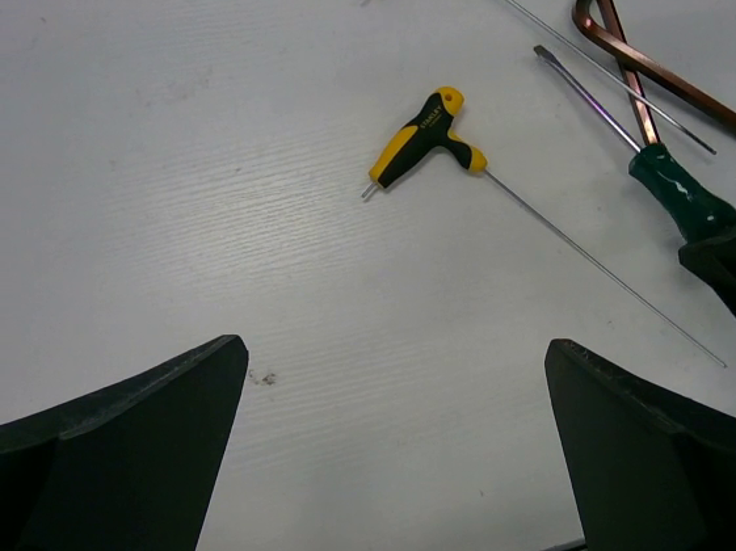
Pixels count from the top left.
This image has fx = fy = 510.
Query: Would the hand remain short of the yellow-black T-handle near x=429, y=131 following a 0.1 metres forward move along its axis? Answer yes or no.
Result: Yes.
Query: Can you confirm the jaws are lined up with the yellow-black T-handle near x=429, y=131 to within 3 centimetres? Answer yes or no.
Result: No.
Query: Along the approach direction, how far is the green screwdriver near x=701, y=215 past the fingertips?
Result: Something like 13.4 centimetres.
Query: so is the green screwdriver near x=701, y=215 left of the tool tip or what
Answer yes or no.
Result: No.
